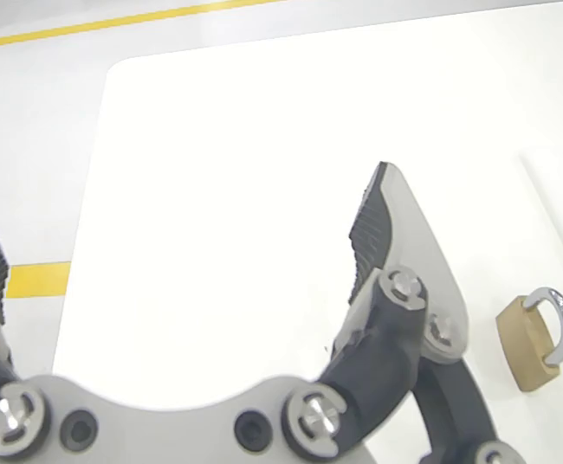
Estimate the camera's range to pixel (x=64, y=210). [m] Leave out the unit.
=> 1.218
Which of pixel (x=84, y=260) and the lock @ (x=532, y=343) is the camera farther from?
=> pixel (x=84, y=260)
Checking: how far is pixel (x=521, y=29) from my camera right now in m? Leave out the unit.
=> 0.496
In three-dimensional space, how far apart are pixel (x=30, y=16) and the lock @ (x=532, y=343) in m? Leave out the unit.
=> 2.627
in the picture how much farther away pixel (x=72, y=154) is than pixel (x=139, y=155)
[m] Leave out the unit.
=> 0.974
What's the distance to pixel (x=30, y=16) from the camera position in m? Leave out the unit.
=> 1.962
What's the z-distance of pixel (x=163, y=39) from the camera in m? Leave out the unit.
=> 1.775
